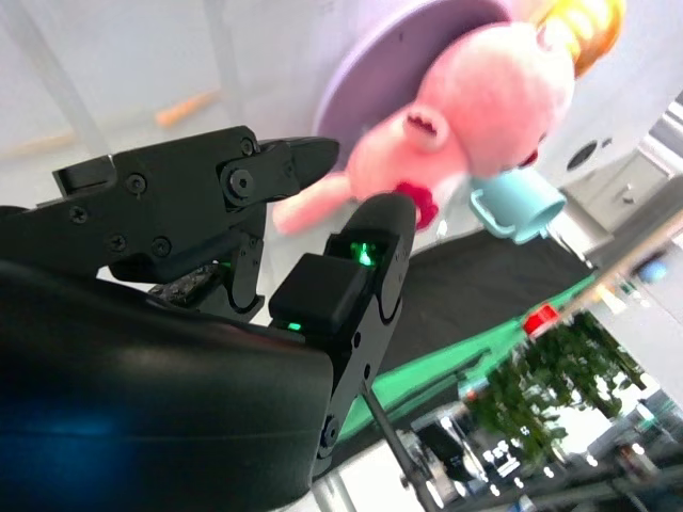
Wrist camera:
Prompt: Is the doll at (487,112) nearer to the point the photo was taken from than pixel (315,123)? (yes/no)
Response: Yes

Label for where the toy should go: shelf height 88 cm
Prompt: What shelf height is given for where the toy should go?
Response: 88 cm

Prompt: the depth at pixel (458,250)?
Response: Around 102.0 cm

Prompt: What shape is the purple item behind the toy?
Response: Round and flat

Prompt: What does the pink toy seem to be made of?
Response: It seems to be made of soft plush fabric.

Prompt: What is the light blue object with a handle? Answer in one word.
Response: Mug

